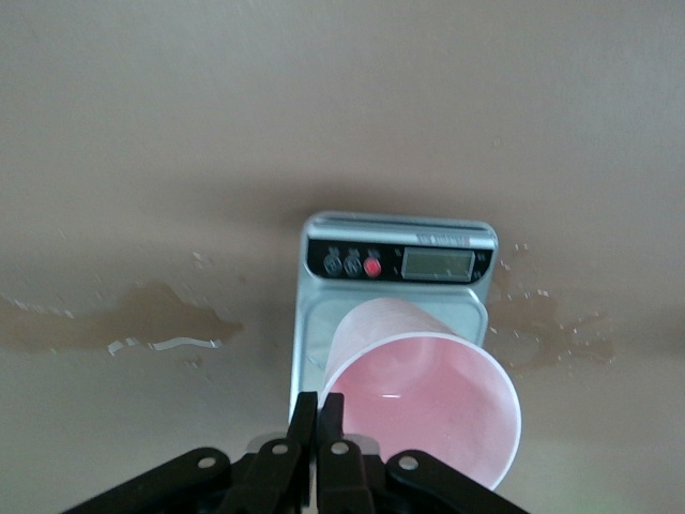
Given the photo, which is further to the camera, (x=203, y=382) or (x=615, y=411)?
(x=615, y=411)

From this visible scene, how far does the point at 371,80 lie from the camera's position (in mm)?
277

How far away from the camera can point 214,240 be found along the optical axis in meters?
0.304

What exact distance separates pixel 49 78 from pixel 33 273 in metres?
0.135

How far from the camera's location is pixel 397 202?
31.1 centimetres

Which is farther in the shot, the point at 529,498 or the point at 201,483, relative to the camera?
the point at 529,498

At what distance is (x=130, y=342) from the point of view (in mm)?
326

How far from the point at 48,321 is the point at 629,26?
47.0 centimetres

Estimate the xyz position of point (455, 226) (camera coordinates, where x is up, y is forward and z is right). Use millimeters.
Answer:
(26, 312, 82)

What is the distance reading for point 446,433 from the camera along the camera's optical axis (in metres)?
0.186

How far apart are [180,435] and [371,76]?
13.20 inches

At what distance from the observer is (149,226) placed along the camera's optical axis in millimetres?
294

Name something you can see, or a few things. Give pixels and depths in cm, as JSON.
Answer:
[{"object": "scale", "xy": [428, 260], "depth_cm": 31.0}, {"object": "cup", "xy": [428, 412], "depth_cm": 20.3}]

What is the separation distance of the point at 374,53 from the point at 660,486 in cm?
57.8

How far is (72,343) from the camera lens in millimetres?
320

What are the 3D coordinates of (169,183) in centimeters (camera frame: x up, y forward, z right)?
(5.4, 28.5, -12.1)

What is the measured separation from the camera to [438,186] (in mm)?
310

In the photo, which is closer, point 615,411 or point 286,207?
point 286,207
